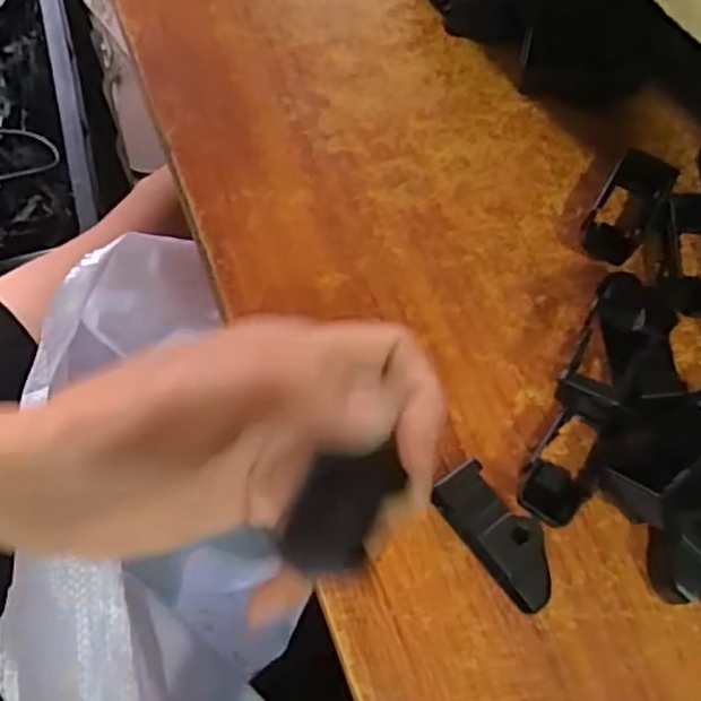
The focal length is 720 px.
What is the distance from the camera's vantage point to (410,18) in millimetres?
328

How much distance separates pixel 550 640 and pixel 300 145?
211 mm

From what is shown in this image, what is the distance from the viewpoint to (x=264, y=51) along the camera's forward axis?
31.9 cm

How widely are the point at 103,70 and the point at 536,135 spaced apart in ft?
2.86

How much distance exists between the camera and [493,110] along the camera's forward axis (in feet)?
1.03

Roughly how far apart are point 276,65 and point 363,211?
0.08 metres

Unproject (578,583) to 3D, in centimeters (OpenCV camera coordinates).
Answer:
(7.7, 7.9, 24.7)

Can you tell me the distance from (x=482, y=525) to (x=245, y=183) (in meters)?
0.16

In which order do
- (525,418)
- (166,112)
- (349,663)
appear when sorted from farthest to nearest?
(166,112) → (525,418) → (349,663)

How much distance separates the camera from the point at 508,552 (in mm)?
228

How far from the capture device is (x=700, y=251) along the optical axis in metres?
0.29

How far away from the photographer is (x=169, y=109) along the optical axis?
303 mm

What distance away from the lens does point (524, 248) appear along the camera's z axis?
0.29 meters

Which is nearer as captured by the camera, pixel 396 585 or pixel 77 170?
pixel 396 585

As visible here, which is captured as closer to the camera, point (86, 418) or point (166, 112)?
point (86, 418)

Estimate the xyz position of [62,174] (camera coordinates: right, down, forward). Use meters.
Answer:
(-0.263, -0.161, 0.663)

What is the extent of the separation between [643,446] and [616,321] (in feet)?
0.14

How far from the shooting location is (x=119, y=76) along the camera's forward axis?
102.0 centimetres

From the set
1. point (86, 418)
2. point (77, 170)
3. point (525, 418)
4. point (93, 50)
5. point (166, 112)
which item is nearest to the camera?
point (86, 418)

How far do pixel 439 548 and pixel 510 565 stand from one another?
1.15 inches

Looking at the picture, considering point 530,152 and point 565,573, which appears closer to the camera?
point 565,573

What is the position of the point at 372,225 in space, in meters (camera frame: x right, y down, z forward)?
(0.009, -0.050, 0.292)

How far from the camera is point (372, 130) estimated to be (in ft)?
1.00
